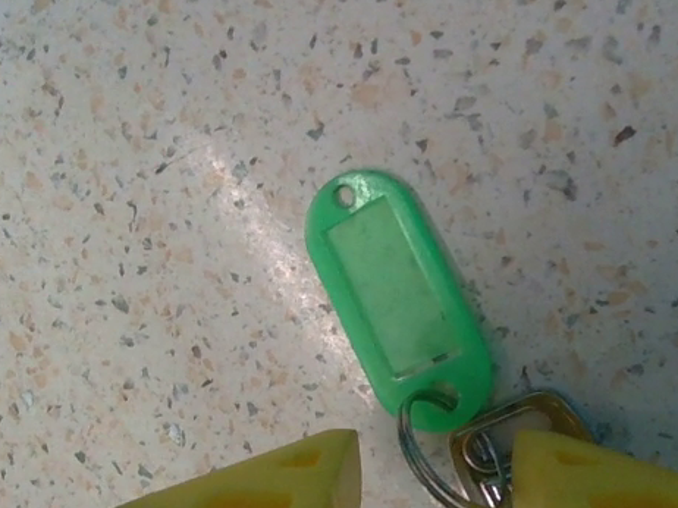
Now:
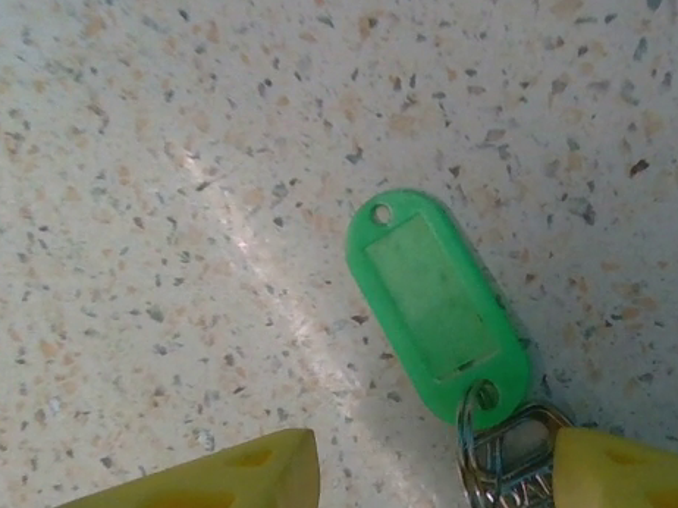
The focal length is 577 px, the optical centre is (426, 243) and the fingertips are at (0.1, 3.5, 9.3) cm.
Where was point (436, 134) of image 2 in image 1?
[401, 104]
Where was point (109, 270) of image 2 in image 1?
[72, 259]
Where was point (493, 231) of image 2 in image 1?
[466, 209]
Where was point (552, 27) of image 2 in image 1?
out of view
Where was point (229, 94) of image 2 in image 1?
[184, 68]
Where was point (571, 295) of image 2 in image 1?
[552, 279]
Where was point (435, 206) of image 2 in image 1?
[401, 184]
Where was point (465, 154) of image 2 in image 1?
[433, 126]
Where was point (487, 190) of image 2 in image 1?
[458, 164]
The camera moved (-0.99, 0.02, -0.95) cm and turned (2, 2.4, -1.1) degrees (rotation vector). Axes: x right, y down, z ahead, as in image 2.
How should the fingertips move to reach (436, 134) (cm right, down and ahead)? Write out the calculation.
In image 1: (401, 104)
Lens distortion: small
Without the rotation = (401, 104) rotated by (-2, -2.4, 1.1) degrees = (379, 124)
Shift in x = 379 - 436 = -57 px
Pixels from centre = 379 - 426 = -47 px
Depth = (focal length × move right - pixels from centre × move ahead) / shift = (577 × (-0.99) - (-47) × (-0.95)) / (-57) = (-571.23 - 44.65) / (-57) = -615.88 / (-57) = 10.8 cm
Right of the camera = (x - centre x) × depth / focal length = (436 - 426) × 10.8 / 577 = 0.2 cm
Down from the camera = (y - centre y) × depth / focal length = (134 - 243) × 10.8 / 577 = -2.0 cm
From the fingertips = (right, down, depth) - fingertips = (0.2, -2.0, 10.8) - (0.1, 3.5, 9.3) = (0.1, -5.5, 1.5) cm
Would closing now pinch that exact spot? no
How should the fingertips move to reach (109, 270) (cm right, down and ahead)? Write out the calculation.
In image 1: (72, 259)
Lens distortion: small
Without the rotation = (72, 259) rotated by (-2, -2.4, 1.1) degrees = (37, 273)
Shift in x = 37 - 109 = -72 px
Pixels from centre = 37 - 426 = -389 px
Depth = (focal length × move right - pixels from centre × move ahead) / shift = (577 × (-0.99) - (-389) × (-0.95)) / (-72) = (-571.23 - 369.55) / (-72) = -940.78 / (-72) = 13.1 cm
Right of the camera = (x - centre x) × depth / focal length = (109 - 426) × 13.1 / 577 = -7.2 cm
Down from the camera = (y - centre y) × depth / focal length = (270 - 243) × 13.1 / 577 = 0.6 cm
From the fingertips = (right, down, depth) - fingertips = (-7.2, 0.6, 13.1) - (0.1, 3.5, 9.3) = (-7.3, -2.9, 3.8) cm
Would closing now pinch that exact spot? no
